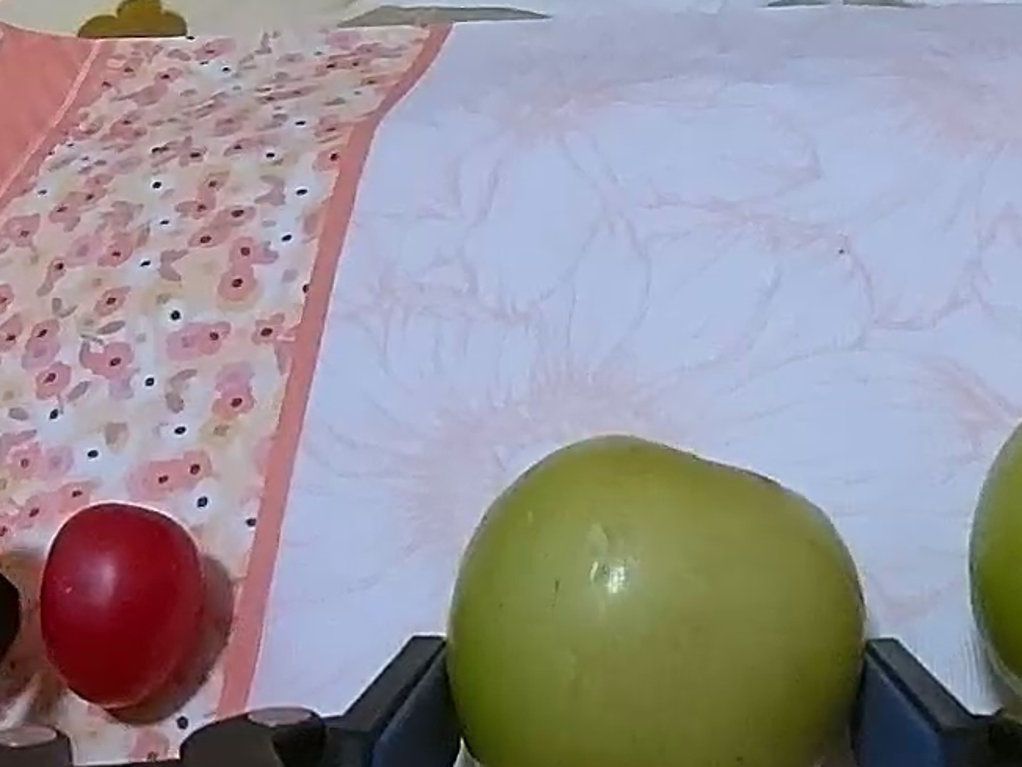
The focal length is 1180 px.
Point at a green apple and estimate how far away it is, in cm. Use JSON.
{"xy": [651, 620], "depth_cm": 12.0}
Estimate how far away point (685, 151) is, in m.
0.236
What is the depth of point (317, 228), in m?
0.243
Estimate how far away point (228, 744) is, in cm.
9.5
